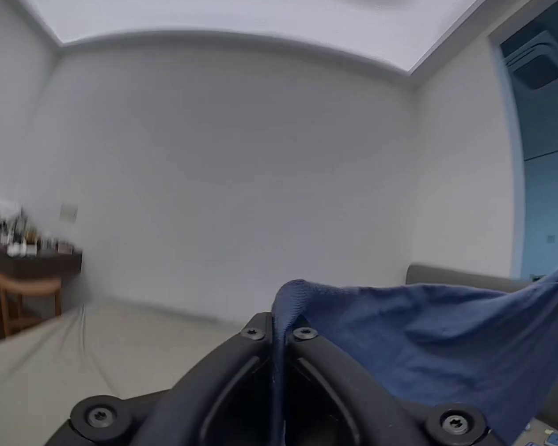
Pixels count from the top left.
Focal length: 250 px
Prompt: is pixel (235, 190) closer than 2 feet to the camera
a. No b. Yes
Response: a

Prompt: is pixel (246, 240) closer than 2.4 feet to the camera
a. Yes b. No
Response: b

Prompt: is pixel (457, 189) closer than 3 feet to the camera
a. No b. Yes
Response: a

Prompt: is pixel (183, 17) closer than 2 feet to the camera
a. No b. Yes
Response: a

